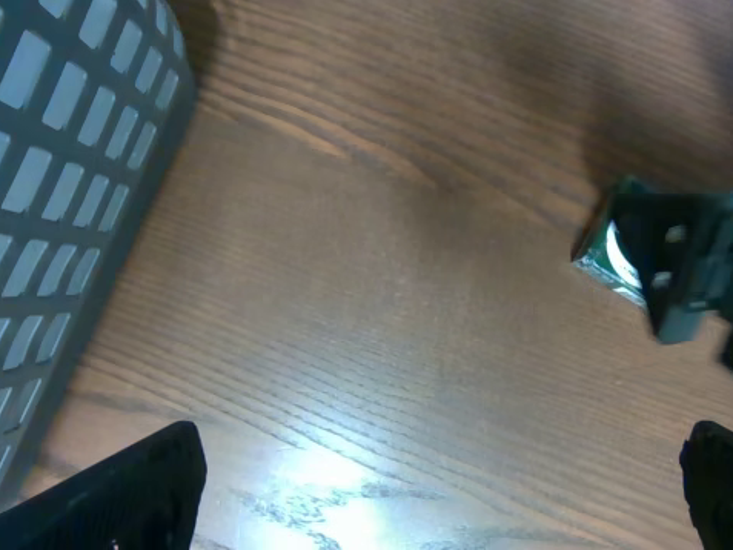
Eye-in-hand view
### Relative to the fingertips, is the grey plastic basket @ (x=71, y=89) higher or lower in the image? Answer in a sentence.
The grey plastic basket @ (x=71, y=89) is higher in the image.

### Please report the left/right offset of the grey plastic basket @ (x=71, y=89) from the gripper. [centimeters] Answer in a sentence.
For the fingers to line up with the grey plastic basket, the hand should shift 14.7 cm left.

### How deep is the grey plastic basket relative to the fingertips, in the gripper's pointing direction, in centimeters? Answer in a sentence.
In the gripper's forward direction, the gap from the tips to the grey plastic basket measures 14.0 cm.

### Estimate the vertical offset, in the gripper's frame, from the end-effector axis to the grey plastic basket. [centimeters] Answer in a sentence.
Viewed through the wrist-mounted camera, the grey plastic basket is displaced vertically from the gripper's boresight by 5.2 cm up.

